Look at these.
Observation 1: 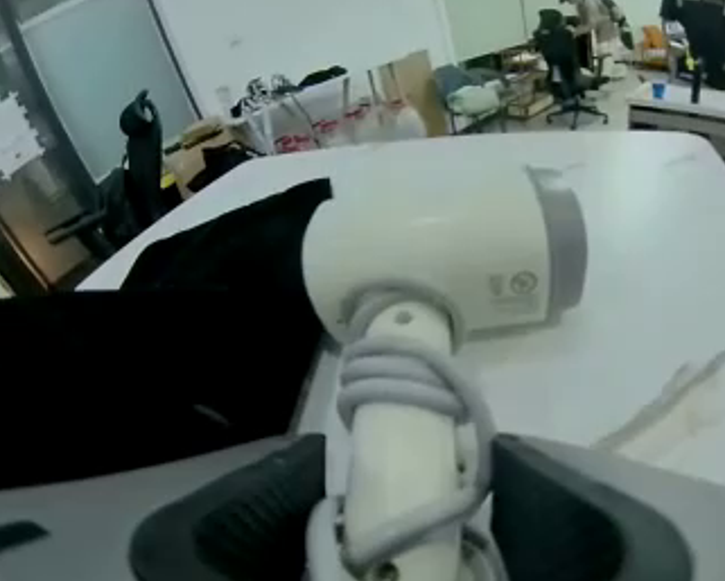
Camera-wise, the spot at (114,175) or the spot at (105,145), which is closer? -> spot at (114,175)
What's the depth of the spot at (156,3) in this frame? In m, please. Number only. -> 1.58
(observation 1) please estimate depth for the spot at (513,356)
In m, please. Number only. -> 0.15
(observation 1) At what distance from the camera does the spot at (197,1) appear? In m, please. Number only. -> 1.64
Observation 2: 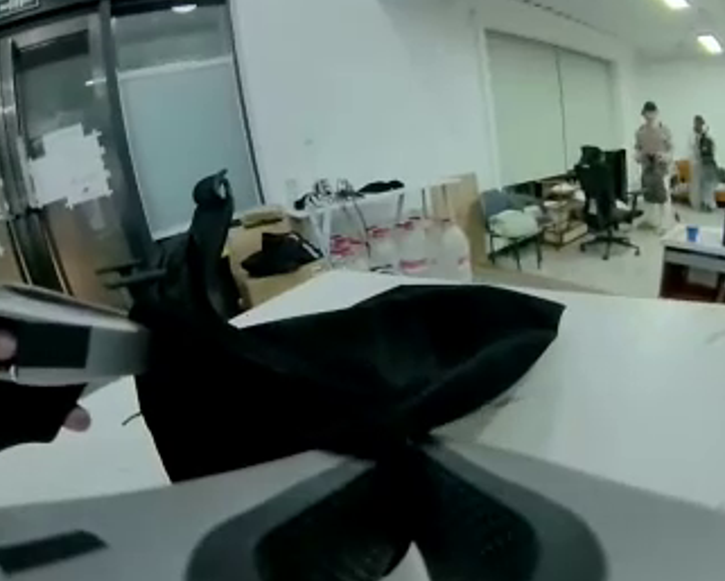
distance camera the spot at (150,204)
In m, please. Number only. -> 2.27
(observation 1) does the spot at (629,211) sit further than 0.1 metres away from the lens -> yep
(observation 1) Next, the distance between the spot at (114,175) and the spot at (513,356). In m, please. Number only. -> 1.72
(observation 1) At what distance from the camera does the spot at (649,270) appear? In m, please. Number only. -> 0.15
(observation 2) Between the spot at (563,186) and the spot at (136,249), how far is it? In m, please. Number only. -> 4.27
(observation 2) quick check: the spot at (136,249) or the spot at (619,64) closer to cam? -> spot at (136,249)
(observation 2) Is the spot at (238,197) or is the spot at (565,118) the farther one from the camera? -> spot at (565,118)
